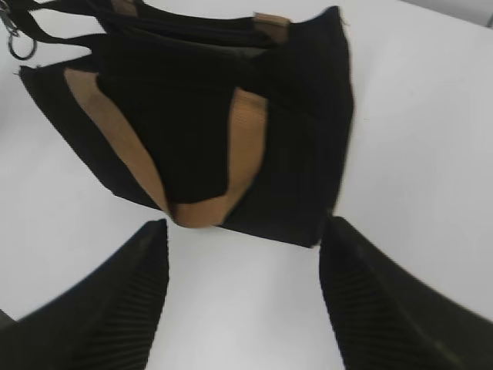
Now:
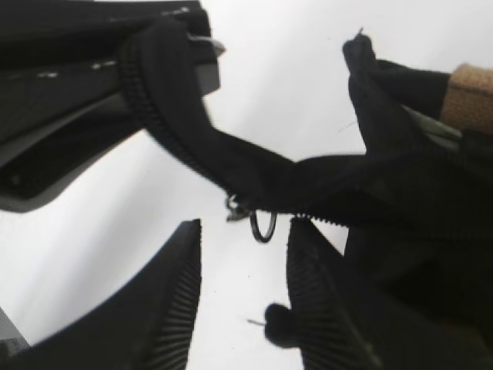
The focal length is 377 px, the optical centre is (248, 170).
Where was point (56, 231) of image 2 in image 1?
out of view
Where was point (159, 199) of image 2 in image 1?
out of view
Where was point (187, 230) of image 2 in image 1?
on the gripper
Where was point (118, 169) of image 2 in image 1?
out of view
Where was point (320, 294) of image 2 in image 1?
on the gripper
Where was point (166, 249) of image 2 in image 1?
on the gripper
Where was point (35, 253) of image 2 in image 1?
out of view
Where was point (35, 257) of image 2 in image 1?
out of view
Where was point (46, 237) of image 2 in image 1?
out of view
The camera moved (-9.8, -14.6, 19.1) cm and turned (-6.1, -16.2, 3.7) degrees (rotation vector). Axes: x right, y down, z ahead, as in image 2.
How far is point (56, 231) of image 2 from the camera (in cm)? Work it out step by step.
Same point in image 1: out of view, so can't triangulate
Estimated depth ≈ 43.6 cm
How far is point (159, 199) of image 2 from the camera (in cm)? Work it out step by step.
Same point in image 1: out of view, so can't triangulate
Estimated depth ≈ 38.1 cm
